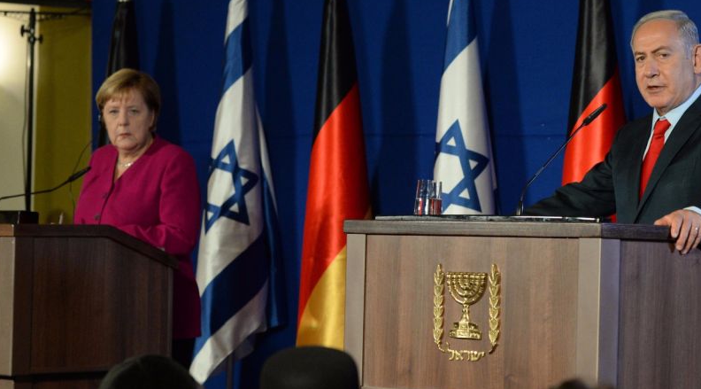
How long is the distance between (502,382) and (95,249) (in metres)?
2.40

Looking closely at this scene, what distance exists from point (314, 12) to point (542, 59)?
5.24 feet

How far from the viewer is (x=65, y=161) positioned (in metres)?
16.0

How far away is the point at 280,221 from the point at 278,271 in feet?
1.03

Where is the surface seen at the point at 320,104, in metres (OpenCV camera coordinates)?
(-0.12, -0.38, 10.88)

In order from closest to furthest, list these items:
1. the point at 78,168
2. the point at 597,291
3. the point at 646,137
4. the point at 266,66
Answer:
the point at 597,291, the point at 646,137, the point at 266,66, the point at 78,168

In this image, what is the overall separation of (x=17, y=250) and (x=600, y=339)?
98.0 inches

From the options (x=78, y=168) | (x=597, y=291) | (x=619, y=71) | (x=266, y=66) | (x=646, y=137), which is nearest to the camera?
(x=597, y=291)

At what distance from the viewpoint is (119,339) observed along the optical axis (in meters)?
8.00

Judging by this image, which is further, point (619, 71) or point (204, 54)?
point (204, 54)

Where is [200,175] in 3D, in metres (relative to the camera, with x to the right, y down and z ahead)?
(-0.72, -0.09, 12.49)

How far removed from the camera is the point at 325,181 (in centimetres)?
1080

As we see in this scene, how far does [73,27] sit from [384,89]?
199 inches

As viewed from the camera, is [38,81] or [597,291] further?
[38,81]

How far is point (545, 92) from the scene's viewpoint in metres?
10.5

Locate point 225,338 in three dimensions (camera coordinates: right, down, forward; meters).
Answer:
(-0.54, 0.61, 11.12)

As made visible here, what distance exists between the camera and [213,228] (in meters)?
11.2

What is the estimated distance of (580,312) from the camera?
5.54 meters

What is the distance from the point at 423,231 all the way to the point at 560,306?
50cm

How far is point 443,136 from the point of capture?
1020 centimetres

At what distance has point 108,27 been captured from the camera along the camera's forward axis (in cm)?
1320

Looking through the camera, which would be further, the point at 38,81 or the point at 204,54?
the point at 38,81

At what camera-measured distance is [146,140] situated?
29.6 feet
